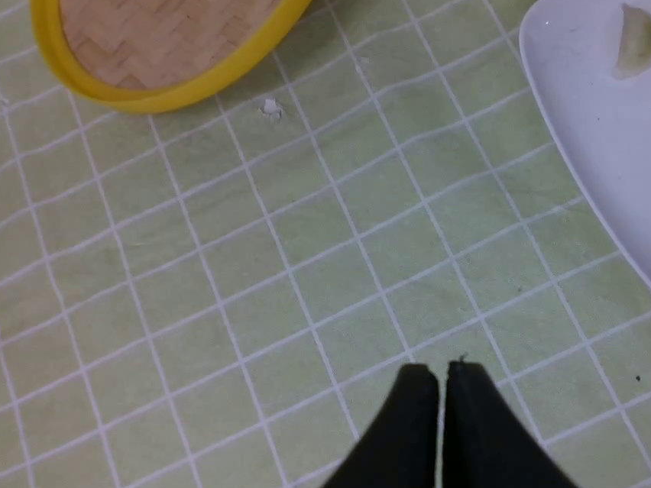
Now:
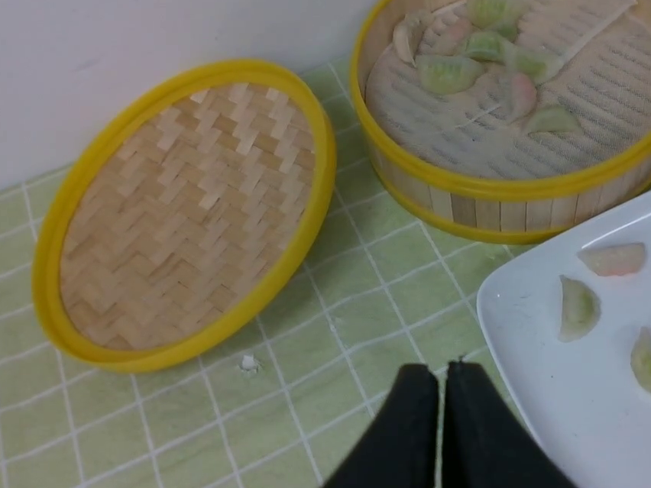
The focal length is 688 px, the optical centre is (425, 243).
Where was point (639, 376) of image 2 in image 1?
out of view
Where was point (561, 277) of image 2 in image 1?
[623, 5]
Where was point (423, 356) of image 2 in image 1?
[458, 100]
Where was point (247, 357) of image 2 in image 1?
[268, 100]
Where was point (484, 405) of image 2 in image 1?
on the gripper
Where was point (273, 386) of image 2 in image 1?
[298, 130]
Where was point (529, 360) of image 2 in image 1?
[575, 101]
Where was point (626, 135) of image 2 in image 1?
out of view
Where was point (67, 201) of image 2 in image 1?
out of view
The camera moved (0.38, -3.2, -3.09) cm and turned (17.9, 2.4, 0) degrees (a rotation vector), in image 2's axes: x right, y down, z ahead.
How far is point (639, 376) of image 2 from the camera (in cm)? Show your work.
Same point in image 1: out of view, so can't triangulate
Depth by eye ≈ 44.4 cm
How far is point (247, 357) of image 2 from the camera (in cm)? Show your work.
Same point in image 1: (268, 100)
Lens distortion: small
Without the rotation = (268, 100) rotated by (-17.9, -2.4, 0) degrees = (240, 317)
Disparity in y = 317 - 357 = -40 px
Pixels from centre = 317 - 243 = 74 px
Depth = (focal length * move down - pixels from centre * move ahead) / disparity = (688 * (-3.2) - 74 * (-3.09)) / (-40) = (-2201.6 - (-228.66)) / (-40) = -1972.94 / (-40) = 49.3 cm
